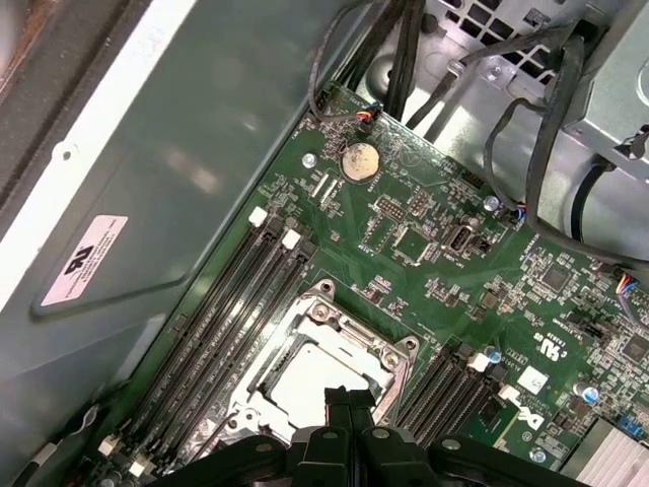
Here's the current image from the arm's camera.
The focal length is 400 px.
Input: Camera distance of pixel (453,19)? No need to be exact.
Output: 0.21 m
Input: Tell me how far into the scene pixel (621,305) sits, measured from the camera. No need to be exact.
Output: 0.21 m
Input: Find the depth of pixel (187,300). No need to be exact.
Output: 0.22 m
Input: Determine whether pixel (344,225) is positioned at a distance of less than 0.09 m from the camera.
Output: nope
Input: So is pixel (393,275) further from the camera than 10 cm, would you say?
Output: yep
